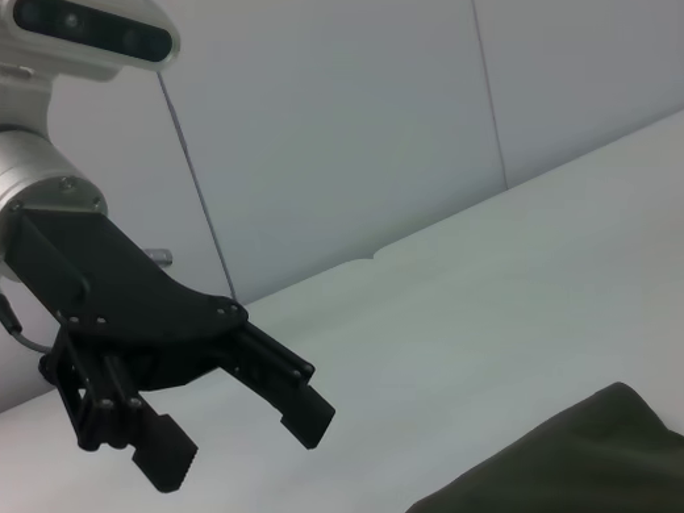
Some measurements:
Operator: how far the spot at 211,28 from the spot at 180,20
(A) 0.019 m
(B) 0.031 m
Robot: (B) 0.031 m
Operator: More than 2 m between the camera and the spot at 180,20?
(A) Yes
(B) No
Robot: (B) No
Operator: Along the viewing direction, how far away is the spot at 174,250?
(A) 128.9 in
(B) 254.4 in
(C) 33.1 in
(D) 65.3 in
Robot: (C) 33.1 in
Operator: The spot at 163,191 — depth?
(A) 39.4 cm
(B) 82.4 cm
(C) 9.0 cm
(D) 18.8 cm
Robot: (B) 82.4 cm
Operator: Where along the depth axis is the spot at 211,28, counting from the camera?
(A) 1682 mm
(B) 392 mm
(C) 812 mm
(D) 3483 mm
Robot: (C) 812 mm
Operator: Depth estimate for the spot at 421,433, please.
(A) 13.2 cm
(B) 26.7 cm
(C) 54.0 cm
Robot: (C) 54.0 cm
